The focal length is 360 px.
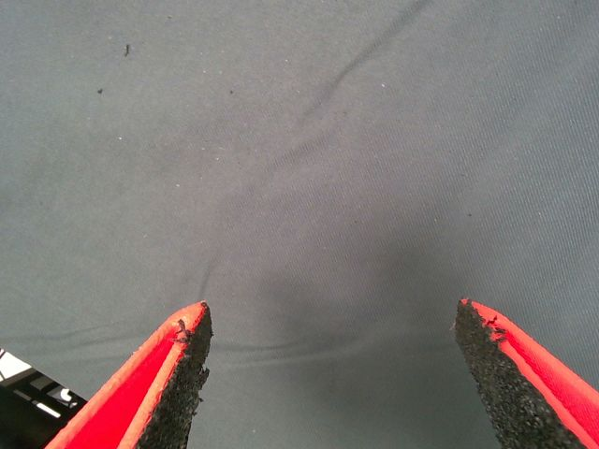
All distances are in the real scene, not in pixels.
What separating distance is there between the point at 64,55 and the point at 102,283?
4.34 inches

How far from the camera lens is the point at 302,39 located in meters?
0.15

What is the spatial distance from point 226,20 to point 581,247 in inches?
7.30

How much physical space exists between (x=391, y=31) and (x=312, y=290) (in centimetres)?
11.9

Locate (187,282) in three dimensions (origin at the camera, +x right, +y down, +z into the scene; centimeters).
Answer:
(-5.7, 2.6, 17.8)

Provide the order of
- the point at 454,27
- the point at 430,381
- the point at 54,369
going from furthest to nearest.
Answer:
the point at 54,369 > the point at 430,381 > the point at 454,27

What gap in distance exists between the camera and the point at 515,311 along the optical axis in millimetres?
164

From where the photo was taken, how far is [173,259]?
17.7cm

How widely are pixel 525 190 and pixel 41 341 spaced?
25.3cm

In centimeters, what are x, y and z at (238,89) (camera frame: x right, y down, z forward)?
(-2.8, -6.3, 16.0)

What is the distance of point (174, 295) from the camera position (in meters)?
0.18

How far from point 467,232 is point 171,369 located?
0.14 metres

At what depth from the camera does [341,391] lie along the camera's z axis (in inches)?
7.08

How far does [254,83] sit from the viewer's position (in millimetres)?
159

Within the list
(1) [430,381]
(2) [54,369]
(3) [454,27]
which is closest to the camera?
(3) [454,27]

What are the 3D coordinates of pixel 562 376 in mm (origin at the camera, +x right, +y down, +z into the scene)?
(49, 27, 67)

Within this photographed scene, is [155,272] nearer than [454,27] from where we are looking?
No

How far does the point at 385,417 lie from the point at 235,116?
16.3 centimetres

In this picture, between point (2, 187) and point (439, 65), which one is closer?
point (439, 65)

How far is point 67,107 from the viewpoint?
0.554ft

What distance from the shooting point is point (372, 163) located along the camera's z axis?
160 mm

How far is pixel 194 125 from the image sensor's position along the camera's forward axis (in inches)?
6.48
